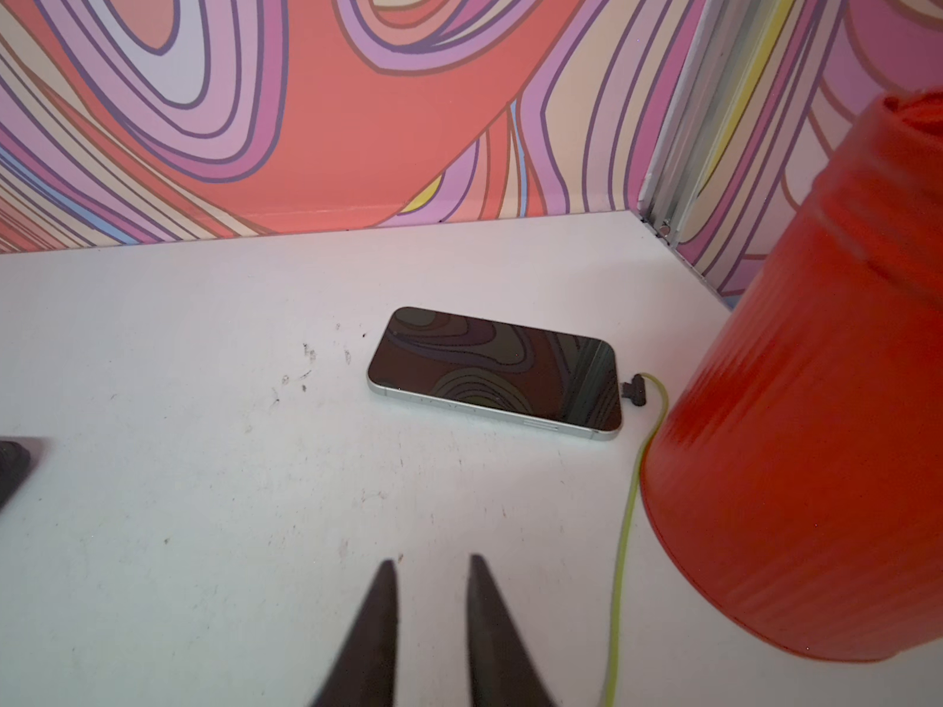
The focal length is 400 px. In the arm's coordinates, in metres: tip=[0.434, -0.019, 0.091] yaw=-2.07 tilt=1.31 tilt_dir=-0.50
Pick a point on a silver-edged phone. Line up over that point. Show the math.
Silver-edged phone: at (494, 373)
Going straight down, the gripper lands at: (435, 667)
Error right in the picture ~ 0.035 m
Error up in the picture ~ 0.135 m
Picture right, in the arm's axes = (cos(yaw), sin(yaw)) = (cos(-2.07), sin(-2.07)) = (-0.479, -0.878)
Picture up, in the arm's axes = (-sin(yaw), cos(yaw)) = (0.878, -0.479)
Move = error right * picture right + error up * picture up = 0.035 * (-0.479, -0.878) + 0.135 * (0.878, -0.479) = (0.102, -0.095) m
Target = tip + move = (0.434, -0.019) + (0.102, -0.095) = (0.536, -0.114) m
Length of the move = sqrt(0.102**2 + (-0.095)**2) = 0.139 m
Already lined up (within 0.02 m)? 0.139 >= 0.02, so no
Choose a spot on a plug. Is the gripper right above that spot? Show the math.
Plug: at (635, 391)
Going straight down, the gripper lands at: (435, 667)
Error right in the picture ~ 0.117 m
Error up in the picture ~ 0.124 m
Picture right, in the arm's axes = (cos(yaw), sin(yaw)) = (cos(-2.07), sin(-2.07)) = (-0.479, -0.878)
Picture up, in the arm's axes = (-sin(yaw), cos(yaw)) = (0.878, -0.479)
Move = error right * picture right + error up * picture up = 0.117 * (-0.479, -0.878) + 0.124 * (0.878, -0.479) = (0.053, -0.162) m
Target = tip + move = (0.434, -0.019) + (0.053, -0.162) = (0.487, -0.181) m
Length of the move = sqrt(0.053**2 + (-0.162)**2) = 0.170 m
Lined up (within 0.02 m)? 0.170 >= 0.02, so no
